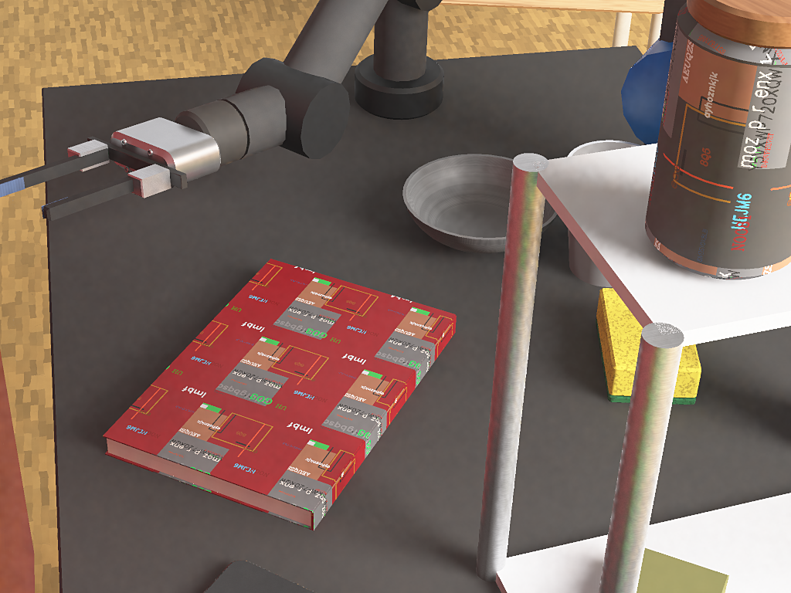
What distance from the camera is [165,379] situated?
1.093 m

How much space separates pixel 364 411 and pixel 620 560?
36.0 centimetres

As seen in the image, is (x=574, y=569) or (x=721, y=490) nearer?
(x=574, y=569)

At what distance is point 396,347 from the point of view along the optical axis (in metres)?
1.132

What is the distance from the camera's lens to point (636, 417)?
2.255 ft

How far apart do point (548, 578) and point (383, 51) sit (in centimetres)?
64.6

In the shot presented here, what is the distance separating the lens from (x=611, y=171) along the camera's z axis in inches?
30.67

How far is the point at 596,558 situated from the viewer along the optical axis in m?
0.973

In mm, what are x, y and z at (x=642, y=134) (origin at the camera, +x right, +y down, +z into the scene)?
(210, -138, 1244)

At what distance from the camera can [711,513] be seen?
1010 mm

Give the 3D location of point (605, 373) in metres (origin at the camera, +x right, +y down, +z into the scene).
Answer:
(0.163, 0.060, 1.135)

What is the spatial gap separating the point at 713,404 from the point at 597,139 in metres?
0.398

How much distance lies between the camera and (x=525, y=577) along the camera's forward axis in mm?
957

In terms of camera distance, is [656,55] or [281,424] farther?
[656,55]

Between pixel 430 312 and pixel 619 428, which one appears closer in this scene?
pixel 619 428

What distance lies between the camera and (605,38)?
3105 mm

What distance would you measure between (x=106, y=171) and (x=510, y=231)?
2.140 ft
